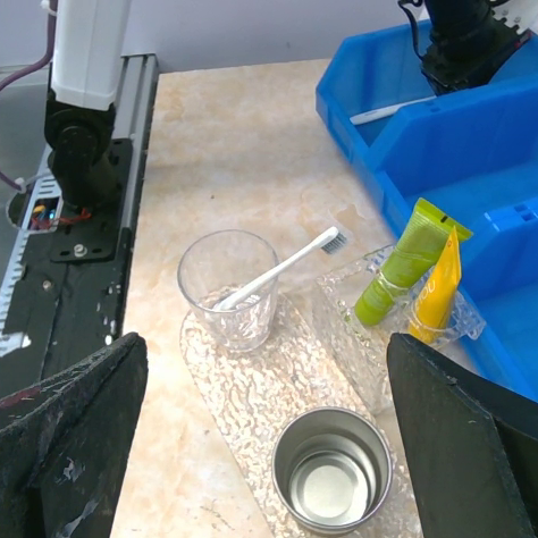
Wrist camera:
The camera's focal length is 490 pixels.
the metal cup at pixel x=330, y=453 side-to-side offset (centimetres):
4 right
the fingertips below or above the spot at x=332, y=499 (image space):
above
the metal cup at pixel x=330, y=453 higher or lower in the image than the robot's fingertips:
lower
